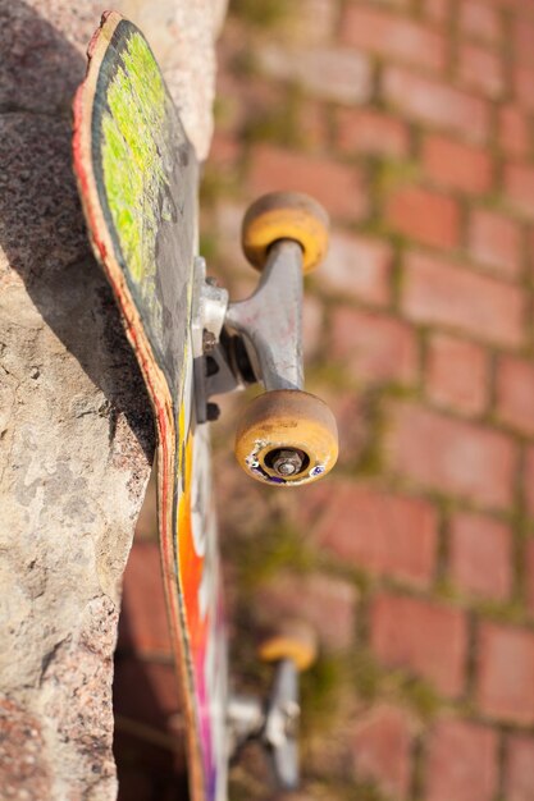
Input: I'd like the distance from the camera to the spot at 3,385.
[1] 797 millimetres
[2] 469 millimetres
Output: [1]
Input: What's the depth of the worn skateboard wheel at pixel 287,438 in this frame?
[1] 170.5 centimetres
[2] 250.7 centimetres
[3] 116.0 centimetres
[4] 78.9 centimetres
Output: [4]
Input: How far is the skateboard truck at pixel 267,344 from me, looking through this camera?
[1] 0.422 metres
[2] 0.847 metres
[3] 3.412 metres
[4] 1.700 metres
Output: [2]
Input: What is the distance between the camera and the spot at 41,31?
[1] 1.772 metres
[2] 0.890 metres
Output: [2]
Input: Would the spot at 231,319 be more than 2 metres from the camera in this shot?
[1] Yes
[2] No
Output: [2]
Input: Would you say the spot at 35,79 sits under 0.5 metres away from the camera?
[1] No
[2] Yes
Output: [1]
